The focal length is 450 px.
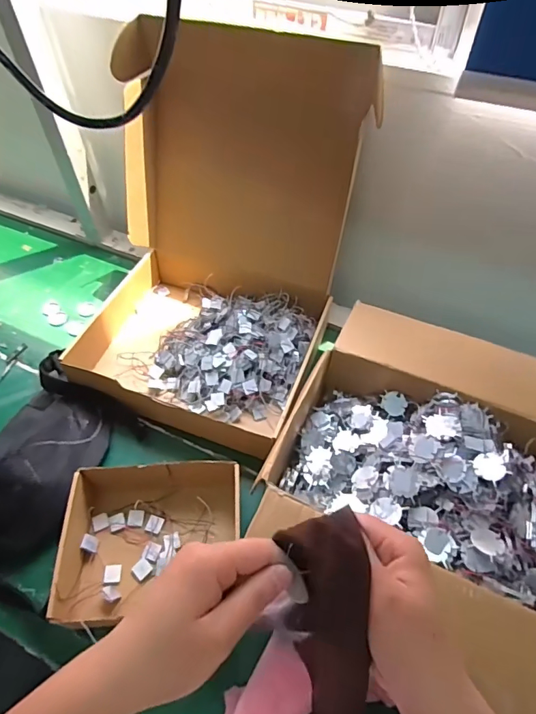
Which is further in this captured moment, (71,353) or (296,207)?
(296,207)

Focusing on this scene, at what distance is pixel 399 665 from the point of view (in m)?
0.255

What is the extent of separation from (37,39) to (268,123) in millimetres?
366

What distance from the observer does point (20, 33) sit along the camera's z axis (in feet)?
2.171

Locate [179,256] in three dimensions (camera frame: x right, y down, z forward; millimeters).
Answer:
(-171, -195, 874)

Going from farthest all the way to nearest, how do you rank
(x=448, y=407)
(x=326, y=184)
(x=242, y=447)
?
(x=326, y=184)
(x=242, y=447)
(x=448, y=407)

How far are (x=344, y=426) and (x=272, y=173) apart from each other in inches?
18.49

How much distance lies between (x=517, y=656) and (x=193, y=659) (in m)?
0.321

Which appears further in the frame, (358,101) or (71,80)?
(71,80)

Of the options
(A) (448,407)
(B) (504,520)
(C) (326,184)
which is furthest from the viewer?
(C) (326,184)

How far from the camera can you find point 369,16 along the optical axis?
58.7cm

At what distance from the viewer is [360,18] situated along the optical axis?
59.5 cm

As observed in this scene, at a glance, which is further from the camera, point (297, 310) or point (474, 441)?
point (297, 310)

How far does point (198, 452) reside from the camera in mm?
681

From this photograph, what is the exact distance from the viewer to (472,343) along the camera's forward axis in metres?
0.659

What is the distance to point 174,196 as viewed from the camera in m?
0.822

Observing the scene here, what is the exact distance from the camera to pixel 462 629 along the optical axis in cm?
40.7

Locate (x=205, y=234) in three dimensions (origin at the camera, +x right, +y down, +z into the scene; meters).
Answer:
(-0.119, -0.234, 0.860)

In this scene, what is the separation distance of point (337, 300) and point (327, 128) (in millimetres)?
300

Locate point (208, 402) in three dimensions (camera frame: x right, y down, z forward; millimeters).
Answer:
(-95, 73, 717)

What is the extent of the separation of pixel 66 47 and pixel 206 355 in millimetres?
600

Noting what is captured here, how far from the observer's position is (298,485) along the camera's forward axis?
22.01 inches

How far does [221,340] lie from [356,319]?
0.222 meters
